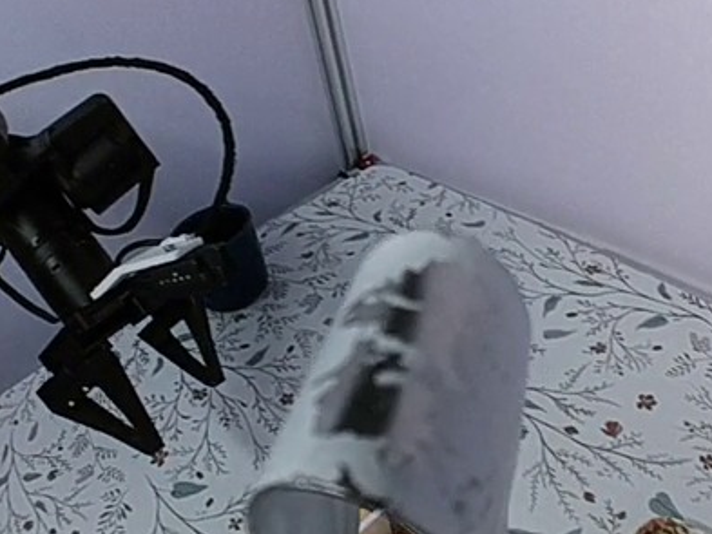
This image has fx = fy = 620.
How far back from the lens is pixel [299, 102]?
824 millimetres
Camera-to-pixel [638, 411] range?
440 millimetres
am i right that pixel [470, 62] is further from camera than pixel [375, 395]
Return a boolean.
true
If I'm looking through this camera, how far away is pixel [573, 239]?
632 millimetres
